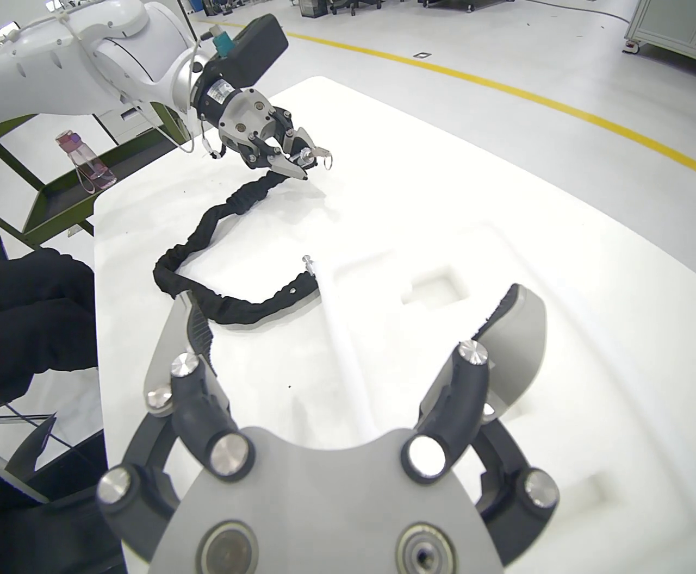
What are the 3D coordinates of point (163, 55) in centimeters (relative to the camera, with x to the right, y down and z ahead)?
(-20.0, -26.3, 27.9)

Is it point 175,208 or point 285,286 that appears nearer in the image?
point 285,286

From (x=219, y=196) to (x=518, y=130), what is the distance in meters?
1.642

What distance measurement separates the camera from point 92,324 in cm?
54.0

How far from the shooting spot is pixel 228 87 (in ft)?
0.991

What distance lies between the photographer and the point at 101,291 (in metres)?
0.376

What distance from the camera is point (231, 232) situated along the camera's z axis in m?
0.382

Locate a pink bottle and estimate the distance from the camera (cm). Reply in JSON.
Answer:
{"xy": [81, 160], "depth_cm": 80.2}

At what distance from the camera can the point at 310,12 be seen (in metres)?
3.339

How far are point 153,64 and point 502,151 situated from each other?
151.3cm

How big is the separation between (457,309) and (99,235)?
58.3 cm

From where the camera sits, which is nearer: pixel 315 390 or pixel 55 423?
pixel 315 390

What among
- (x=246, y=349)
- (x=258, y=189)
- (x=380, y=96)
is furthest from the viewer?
(x=380, y=96)

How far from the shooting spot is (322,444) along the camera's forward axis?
0.225m

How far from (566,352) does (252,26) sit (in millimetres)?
387

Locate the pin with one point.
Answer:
[310, 262]

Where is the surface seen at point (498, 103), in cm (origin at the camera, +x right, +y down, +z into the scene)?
(99.9, -109.6, 148.9)

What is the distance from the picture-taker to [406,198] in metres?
0.345

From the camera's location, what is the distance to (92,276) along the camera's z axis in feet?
1.955
